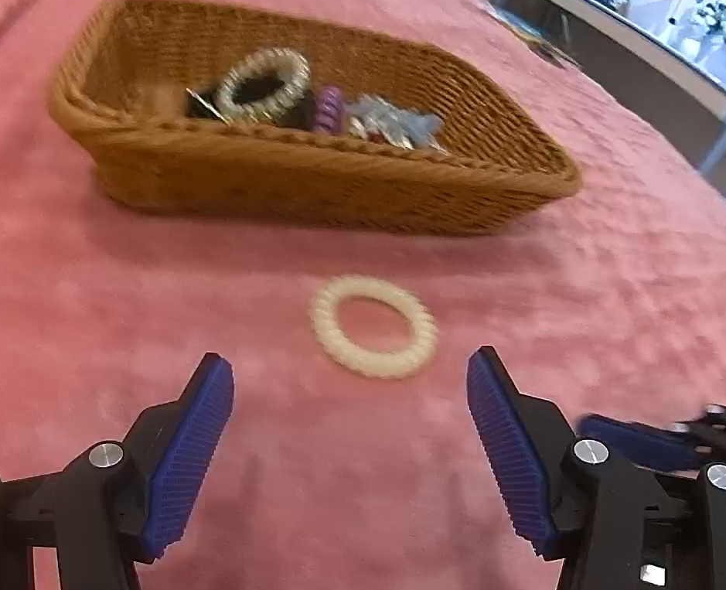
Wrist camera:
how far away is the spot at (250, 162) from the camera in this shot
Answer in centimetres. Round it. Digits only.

17

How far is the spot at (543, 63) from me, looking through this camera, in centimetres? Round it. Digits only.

82

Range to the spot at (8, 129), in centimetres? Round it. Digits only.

20

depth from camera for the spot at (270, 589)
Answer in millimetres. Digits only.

121

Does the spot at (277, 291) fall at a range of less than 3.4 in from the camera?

no

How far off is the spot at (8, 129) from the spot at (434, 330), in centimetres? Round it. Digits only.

25

